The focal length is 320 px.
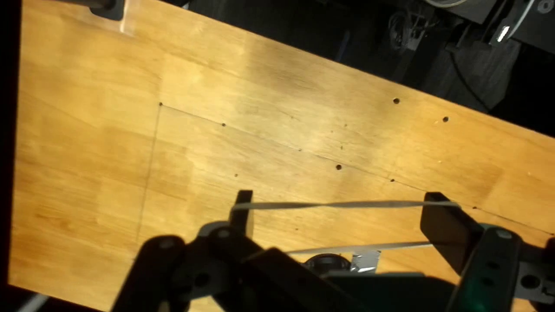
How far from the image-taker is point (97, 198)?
0.57m

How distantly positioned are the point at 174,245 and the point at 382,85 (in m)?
0.43

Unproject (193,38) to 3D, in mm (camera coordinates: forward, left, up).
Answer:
(465, 125, 175)

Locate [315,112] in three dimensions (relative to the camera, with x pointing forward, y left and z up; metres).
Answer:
(0.493, -0.056, 0.070)

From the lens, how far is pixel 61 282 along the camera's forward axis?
63.3cm

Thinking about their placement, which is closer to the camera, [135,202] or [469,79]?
[135,202]

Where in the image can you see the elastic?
(373, 204)

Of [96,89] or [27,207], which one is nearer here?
[96,89]

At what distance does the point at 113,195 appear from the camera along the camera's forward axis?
562mm

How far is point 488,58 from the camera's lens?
121.2 cm

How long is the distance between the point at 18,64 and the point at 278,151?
1.400 feet

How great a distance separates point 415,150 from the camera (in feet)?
1.65

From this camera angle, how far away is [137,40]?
1.546ft

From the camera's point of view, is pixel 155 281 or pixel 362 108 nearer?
pixel 155 281

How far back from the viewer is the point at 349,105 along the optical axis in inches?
19.13

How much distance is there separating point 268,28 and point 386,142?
2.879 feet

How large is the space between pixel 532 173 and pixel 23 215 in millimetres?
883

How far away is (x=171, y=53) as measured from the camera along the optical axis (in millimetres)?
474
